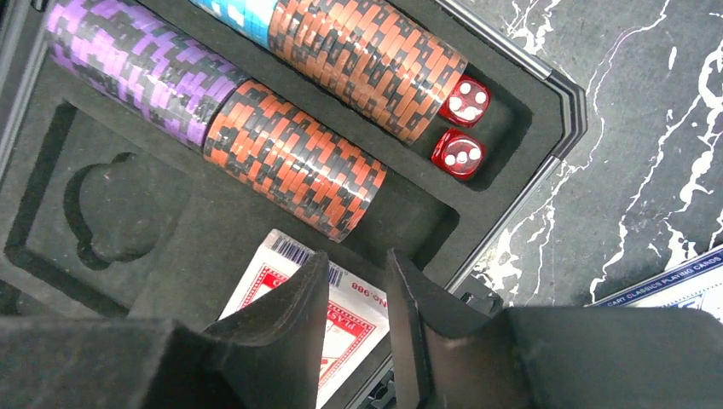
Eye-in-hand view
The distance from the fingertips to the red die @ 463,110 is 75 millimeters.
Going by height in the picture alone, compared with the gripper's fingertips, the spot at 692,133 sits higher.
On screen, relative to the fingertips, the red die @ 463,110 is higher.
